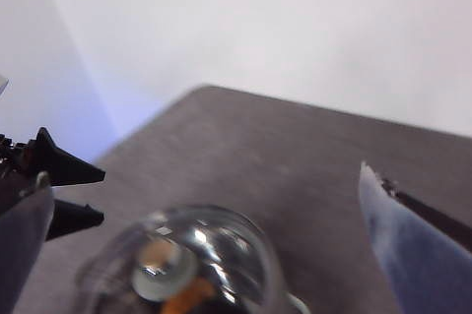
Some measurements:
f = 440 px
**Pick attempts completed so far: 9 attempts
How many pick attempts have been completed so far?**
So far, 9 attempts have been completed.

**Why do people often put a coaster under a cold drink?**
A coaster keeps moisture from the glass from marking the table.

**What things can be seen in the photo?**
Gripper fingers, black pointed parts, a clear rounded object, a grey tabletop

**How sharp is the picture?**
Rather blurry, especially near the bottom

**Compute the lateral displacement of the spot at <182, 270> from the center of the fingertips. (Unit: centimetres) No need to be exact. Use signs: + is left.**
+3

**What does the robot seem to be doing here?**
It seems to be reaching toward a clear, rounded object on a grey table.

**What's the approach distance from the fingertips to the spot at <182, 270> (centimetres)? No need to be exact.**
25

